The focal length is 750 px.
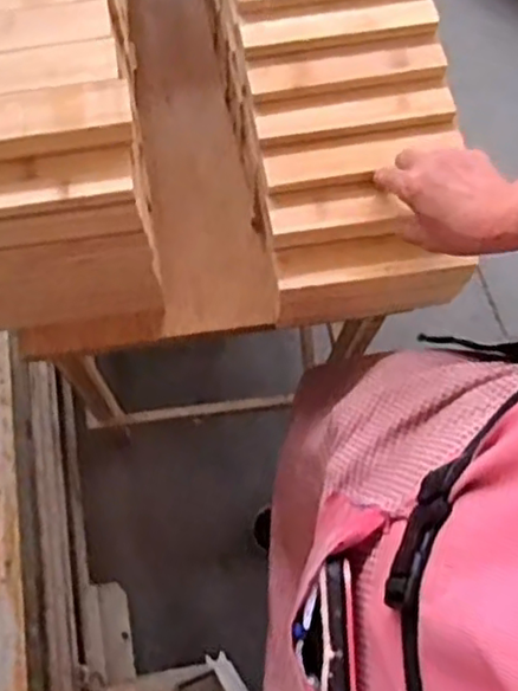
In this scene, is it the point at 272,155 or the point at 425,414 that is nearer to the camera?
the point at 425,414

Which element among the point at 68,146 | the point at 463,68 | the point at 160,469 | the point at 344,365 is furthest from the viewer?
the point at 463,68

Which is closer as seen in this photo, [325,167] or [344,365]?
[325,167]

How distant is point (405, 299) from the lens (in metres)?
0.757

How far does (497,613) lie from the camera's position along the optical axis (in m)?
0.314

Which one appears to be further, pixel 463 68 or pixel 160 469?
pixel 463 68

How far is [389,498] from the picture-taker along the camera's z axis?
50.2 centimetres

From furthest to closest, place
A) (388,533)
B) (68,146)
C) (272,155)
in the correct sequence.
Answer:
(272,155) → (68,146) → (388,533)

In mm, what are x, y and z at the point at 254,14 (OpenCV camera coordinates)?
(-3, -305, 656)

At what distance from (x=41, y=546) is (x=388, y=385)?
2.238ft

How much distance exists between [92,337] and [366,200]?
308mm

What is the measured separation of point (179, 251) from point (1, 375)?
50.8 centimetres

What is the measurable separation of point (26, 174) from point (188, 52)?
0.404 m

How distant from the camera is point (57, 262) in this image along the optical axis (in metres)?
0.636

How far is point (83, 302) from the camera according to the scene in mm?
724

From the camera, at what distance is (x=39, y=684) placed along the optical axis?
105.9 cm

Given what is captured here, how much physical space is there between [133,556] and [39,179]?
947mm

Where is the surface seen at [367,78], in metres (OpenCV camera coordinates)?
(0.099, -0.243, 0.666)

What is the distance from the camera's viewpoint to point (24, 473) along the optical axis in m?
1.108

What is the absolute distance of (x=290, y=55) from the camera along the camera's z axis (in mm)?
662

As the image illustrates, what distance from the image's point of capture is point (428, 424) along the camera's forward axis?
21.41 inches

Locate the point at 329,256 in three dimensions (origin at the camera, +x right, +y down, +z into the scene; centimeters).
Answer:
(6.3, -8.4, 69.0)

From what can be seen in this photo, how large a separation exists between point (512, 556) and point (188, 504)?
1.103 metres
